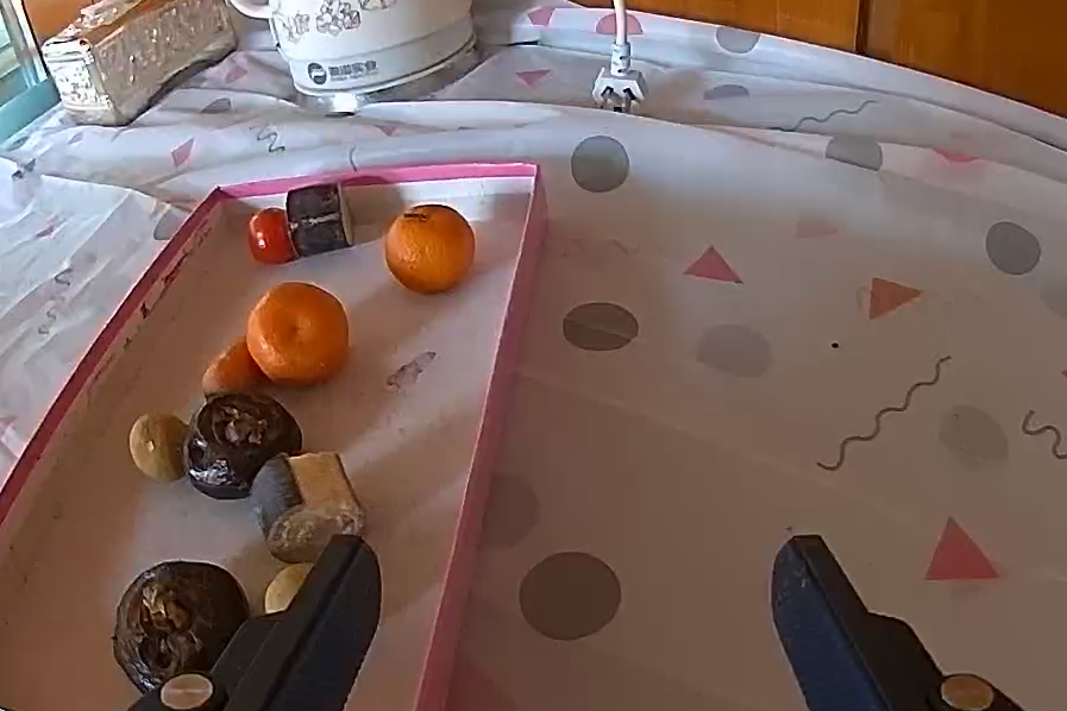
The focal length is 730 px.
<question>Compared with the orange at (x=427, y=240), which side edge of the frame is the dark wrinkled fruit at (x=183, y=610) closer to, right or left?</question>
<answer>Left.</answer>
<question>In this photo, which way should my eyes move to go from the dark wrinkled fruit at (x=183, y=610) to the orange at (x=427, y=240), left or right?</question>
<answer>Right.</answer>
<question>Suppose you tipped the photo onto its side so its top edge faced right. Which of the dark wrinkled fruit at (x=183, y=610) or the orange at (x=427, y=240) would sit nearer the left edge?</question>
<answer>The dark wrinkled fruit.</answer>
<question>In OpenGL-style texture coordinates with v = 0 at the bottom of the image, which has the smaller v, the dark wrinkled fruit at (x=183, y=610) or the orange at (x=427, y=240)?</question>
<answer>The dark wrinkled fruit.</answer>
